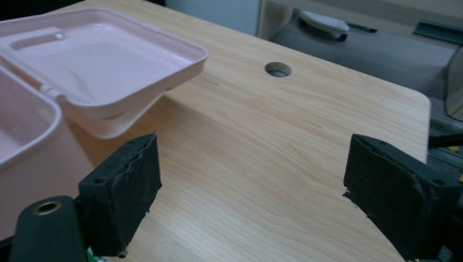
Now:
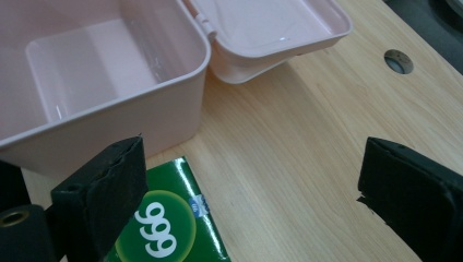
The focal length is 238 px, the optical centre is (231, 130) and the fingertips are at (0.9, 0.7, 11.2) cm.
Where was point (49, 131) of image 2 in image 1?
out of view
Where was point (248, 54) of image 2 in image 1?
[108, 101]
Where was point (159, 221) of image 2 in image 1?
out of view
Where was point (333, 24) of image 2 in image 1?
[191, 55]
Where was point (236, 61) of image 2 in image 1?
[101, 113]
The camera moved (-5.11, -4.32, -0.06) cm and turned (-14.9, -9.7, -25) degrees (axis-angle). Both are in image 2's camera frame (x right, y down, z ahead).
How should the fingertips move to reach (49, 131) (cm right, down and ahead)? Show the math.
In image 1: out of view, so can't triangulate
Estimated depth ≈ 13.3 cm
Right of the camera = (x - centre x) · depth / focal length = (49 - 231) · 13.3 / 238 = -10.2 cm
Down from the camera = (y - centre y) · depth / focal length = (131 - 130) · 13.3 / 238 = 0.1 cm
From the fingertips = (right, down, depth) - fingertips = (-10.2, 0.1, 13.3) - (0.9, 0.7, 11.2) = (-11.1, -0.6, 2.1) cm
Would closing now pinch that exact spot? no
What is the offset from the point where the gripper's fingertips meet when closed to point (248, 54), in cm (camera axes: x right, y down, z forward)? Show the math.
In image 1: (108, 101)
Lens distortion: small
Without the rotation = (108, 101) rotated by (14.9, 9.7, 25) degrees = (183, -3)
Shift in x = 183 - 248 = -65 px
Pixels from centre = 183 - 231 = -48 px
Depth = (focal length · move right - pixels from centre · move ahead) / shift = (238 · (-5.11) - (-48) · (-0.06)) / (-65) = (-1216.18 - 2.88) / (-65) = -1219.06 / (-65) = 18.8 cm
Right of the camera = (x - centre x) · depth / focal length = (248 - 231) · 18.8 / 238 = 1.3 cm
Down from the camera = (y - centre y) · depth / focal length = (54 - 130) · 18.8 / 238 = -6.0 cm
From the fingertips = (right, down, depth) - fingertips = (1.3, -6.0, 18.8) - (0.9, 0.7, 11.2) = (0.4, -6.7, 7.6) cm
Would closing now pinch that exact spot? no
